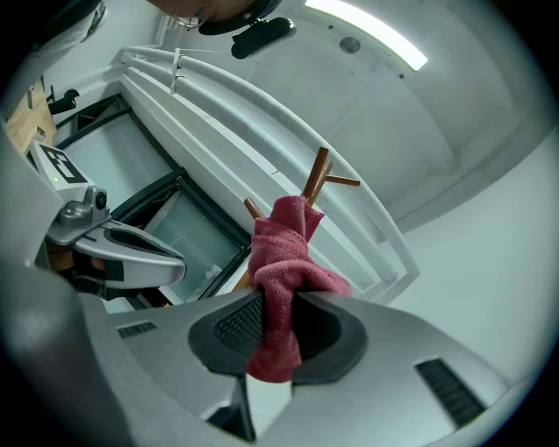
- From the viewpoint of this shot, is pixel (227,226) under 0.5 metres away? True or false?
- false
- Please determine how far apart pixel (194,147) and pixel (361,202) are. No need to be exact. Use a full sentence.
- A string stretched from pixel (194,147) to pixel (361,202) would measure 1.20 metres.
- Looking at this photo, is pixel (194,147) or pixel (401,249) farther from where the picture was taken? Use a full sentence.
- Between pixel (194,147) and pixel (401,249), the one lying at greater depth is pixel (194,147).
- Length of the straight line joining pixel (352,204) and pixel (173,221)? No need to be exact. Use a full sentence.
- The distance of pixel (352,204) from pixel (173,221) is about 1.40 metres.
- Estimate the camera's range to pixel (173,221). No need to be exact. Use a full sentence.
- Along the camera's viewing axis, pixel (173,221) is 0.96 metres out.
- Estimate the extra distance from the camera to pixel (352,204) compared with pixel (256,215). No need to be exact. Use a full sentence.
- The offset in depth of pixel (352,204) relative to pixel (256,215) is 0.60 metres.
